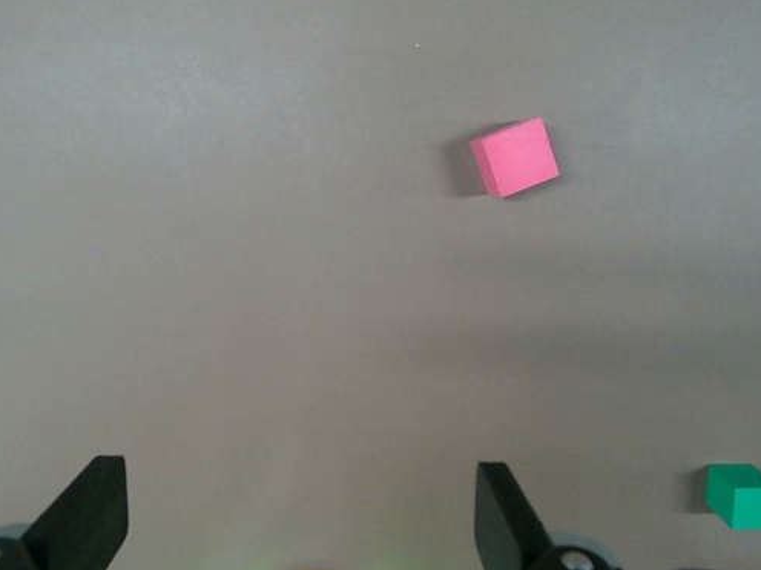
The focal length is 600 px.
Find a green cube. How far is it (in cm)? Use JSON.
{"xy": [744, 497], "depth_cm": 63.6}
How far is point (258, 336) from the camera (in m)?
0.671
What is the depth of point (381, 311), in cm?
66.0
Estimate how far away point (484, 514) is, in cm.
14.2
